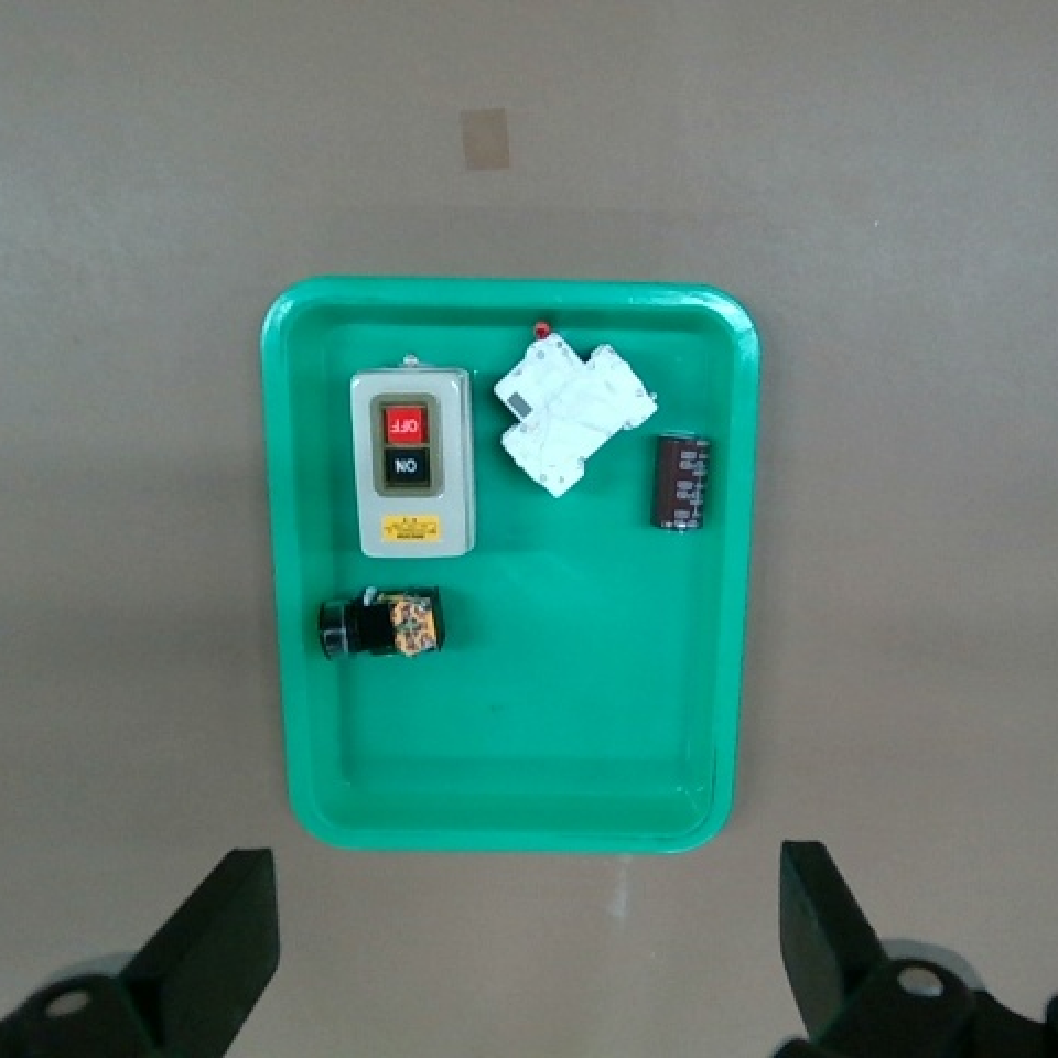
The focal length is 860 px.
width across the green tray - 10.4 inches
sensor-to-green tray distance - 20.8 inches
